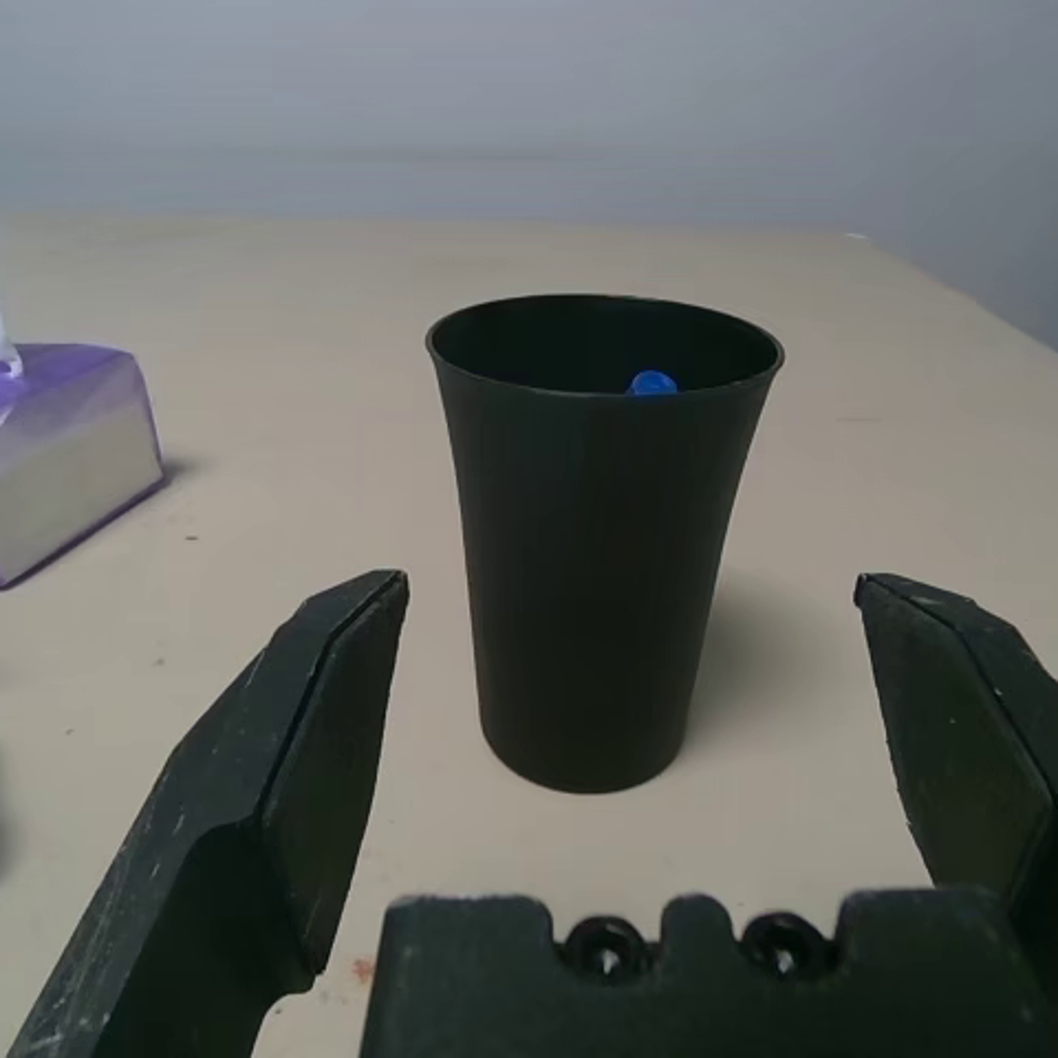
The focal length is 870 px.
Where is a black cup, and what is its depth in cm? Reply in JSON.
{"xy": [598, 530], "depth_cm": 18.8}
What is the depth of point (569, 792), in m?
0.231
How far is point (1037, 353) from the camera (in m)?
0.613
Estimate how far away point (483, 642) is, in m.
0.227
